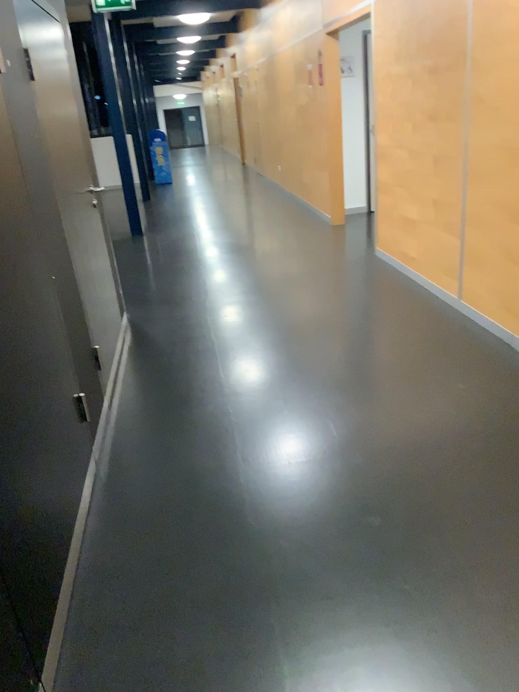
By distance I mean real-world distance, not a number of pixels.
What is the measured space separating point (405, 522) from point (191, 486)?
0.85 metres

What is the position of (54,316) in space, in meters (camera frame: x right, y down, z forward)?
(-0.77, -0.08, 2.14)

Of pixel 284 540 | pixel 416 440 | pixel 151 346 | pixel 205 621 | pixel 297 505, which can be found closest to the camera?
pixel 205 621

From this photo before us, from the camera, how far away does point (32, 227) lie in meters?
2.00

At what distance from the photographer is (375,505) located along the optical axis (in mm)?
2109

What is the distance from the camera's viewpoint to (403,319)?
377 centimetres

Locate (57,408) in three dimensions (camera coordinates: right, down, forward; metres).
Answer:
(-0.71, 0.24, 2.00)

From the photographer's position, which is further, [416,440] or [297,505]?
[416,440]

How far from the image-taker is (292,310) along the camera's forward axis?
13.5 feet

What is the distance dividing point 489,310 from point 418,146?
54.9 inches

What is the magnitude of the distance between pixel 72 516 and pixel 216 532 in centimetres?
50

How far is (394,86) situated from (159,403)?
3.08 m

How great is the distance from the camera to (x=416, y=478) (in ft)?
7.32

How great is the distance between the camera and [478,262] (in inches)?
136

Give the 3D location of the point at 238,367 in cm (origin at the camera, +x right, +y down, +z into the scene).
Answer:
(-12, 17, 334)

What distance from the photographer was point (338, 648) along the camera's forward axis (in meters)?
1.57

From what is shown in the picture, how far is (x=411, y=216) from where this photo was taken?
14.4ft

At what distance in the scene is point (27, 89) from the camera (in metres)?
2.16

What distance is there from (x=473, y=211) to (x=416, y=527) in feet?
7.05

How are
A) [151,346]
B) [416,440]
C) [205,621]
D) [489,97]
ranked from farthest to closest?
[151,346]
[489,97]
[416,440]
[205,621]

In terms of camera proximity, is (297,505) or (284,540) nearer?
(284,540)

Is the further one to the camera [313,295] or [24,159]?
[313,295]

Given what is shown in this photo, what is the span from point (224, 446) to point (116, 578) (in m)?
0.82
